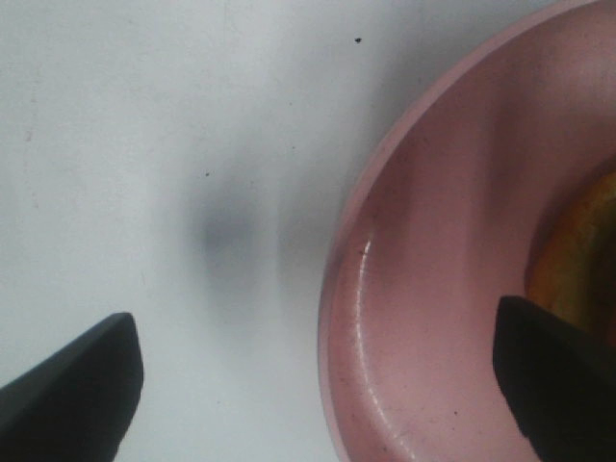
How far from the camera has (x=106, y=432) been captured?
0.11m

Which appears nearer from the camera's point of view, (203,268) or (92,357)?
(92,357)

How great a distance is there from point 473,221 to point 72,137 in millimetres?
129

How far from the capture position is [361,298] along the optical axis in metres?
0.16

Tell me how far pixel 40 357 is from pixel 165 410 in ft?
0.30

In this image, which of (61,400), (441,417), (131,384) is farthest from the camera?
(441,417)

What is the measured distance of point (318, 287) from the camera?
165 mm

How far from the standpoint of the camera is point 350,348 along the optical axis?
0.17 metres

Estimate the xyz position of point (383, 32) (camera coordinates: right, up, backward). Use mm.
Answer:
(23, 55, -148)

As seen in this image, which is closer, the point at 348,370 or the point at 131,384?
the point at 131,384

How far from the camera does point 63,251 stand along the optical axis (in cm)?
15.1

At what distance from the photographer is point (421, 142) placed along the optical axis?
0.15m

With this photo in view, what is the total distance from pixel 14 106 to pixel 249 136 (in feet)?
0.22

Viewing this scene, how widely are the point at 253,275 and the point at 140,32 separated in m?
0.08

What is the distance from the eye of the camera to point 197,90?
14.5cm

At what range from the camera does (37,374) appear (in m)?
0.08

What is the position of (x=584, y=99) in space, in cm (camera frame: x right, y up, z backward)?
(8.9, 3.7, -15.7)

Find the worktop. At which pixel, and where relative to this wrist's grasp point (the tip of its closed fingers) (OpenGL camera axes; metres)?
(144, 144), offset (-0.050, 0.052, -0.026)

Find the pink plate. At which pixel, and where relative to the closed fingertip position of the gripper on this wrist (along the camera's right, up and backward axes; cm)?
(443, 249), offset (4.5, 1.9, -4.3)
